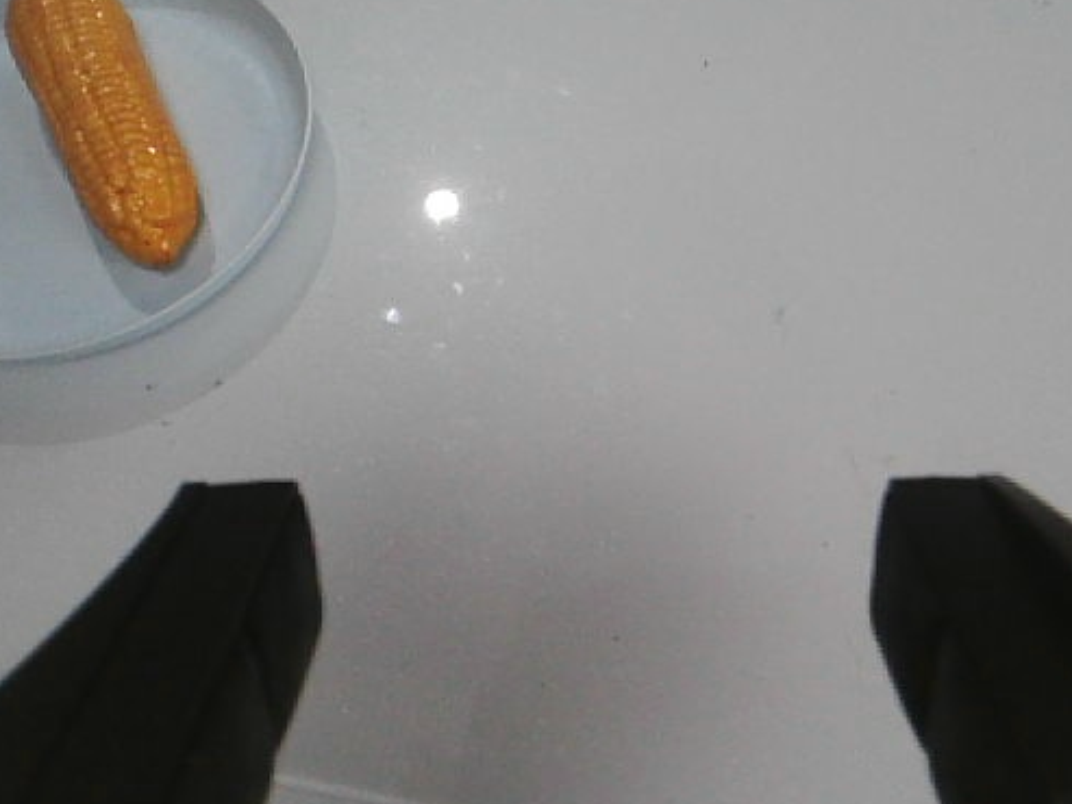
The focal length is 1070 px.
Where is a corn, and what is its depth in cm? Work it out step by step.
Location: (70, 35)
Edges: (56, 142), (160, 94)
Size in pixels = √((160 − 56)² + (142 − 94)²) = 115 px
True size ≈ 4.0 cm
Depth = focal length × true size ÷ size in pixels = 1070 × 4.0 ÷ 115 = 37.2 cm
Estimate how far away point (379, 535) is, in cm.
34.9
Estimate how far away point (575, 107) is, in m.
0.430
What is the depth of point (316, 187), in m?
0.416
